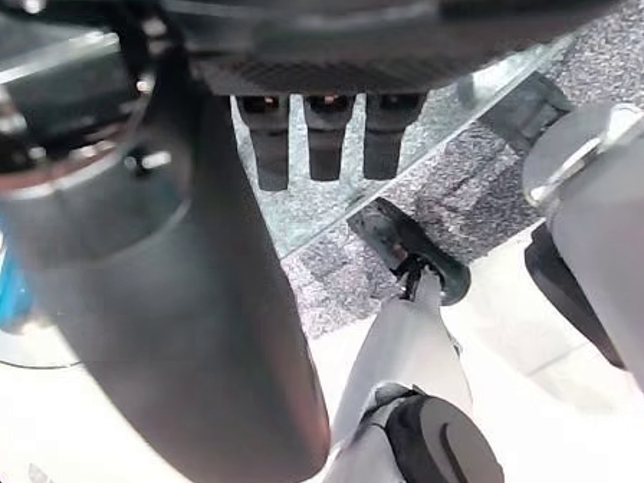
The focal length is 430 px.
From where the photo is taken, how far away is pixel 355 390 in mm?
346

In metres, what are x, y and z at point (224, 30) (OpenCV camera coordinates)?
(-0.013, -0.027, 0.053)

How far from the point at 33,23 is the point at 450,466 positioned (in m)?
0.303

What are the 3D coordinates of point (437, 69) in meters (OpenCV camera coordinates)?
(0.017, -0.026, 0.065)

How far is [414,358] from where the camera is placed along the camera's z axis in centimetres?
37.2

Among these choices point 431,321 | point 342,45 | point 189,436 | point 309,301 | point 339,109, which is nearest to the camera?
point 342,45

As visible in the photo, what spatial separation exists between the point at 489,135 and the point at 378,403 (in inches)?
17.72

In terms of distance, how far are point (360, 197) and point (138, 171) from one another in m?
0.201

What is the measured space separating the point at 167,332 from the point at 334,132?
0.079 meters

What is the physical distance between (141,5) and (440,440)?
30.1 cm

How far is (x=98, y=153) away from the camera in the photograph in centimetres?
5.2

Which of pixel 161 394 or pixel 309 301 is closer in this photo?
pixel 161 394

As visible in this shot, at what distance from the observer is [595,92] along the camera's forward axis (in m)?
0.593

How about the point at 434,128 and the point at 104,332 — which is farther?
the point at 434,128

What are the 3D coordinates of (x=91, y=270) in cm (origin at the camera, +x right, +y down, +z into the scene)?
(-3.3, 0.4, 5.9)

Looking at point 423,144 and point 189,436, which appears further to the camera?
point 423,144

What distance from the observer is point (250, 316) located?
74mm

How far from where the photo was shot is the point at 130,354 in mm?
69

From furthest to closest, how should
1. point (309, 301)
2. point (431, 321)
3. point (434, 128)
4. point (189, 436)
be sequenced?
point (309, 301) > point (431, 321) > point (434, 128) > point (189, 436)

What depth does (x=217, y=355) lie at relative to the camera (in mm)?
73

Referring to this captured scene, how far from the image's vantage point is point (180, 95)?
5.7 centimetres

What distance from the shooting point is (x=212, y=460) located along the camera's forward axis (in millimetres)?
86

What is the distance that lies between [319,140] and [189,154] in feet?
0.245
